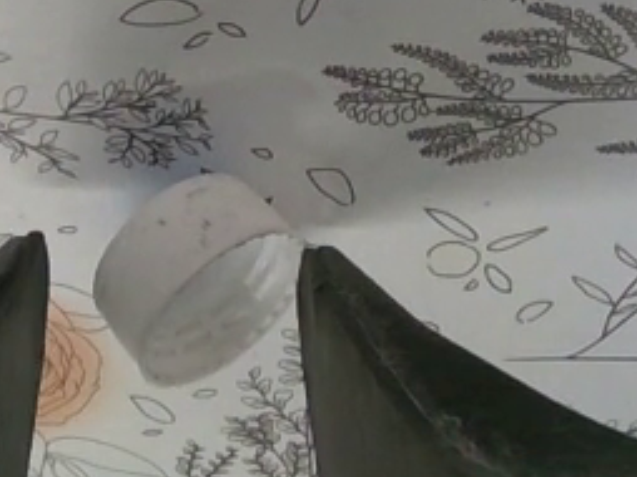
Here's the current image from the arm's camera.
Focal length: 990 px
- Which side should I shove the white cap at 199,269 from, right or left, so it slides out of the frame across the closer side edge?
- right
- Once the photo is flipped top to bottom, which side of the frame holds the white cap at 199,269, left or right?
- left
